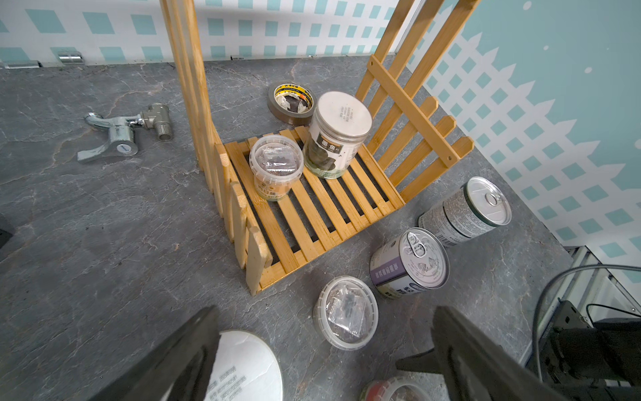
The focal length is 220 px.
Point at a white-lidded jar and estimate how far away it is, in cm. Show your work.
Location: (341, 120)
Edge pixels: (309, 128), (361, 144)
Span in pixels = √((361 − 309)² + (144 − 128)²) = 54 px
Physical span ≈ 7.5 cm
Distance = focal length × physical span ÷ span in pixels = 220 × 7.5 ÷ 54 = 30.6 cm
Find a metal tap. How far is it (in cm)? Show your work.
Location: (152, 119)
Edge pixels: (120, 116), (126, 156)
Span in pixels = √((126 − 120)² + (156 − 116)²) = 40 px
Physical span ≈ 5.5 cm
Distance = focal length × physical span ÷ span in pixels = 220 × 5.5 ÷ 40 = 30.2 cm
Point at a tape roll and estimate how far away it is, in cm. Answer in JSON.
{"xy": [301, 99], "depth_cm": 47.8}
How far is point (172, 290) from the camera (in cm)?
25.7
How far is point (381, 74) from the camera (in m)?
0.360
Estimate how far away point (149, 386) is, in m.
0.062
